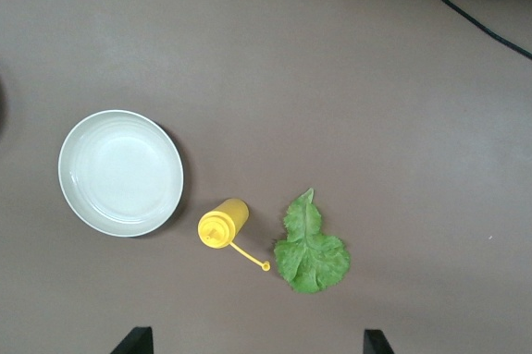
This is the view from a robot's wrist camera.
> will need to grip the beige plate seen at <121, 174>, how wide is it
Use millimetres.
approx. 198 mm
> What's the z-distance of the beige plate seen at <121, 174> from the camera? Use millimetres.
approx. 575 mm
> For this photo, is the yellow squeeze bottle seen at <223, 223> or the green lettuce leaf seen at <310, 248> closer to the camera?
the yellow squeeze bottle
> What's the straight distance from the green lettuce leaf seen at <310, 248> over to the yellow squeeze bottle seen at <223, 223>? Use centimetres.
approx. 18.6 cm
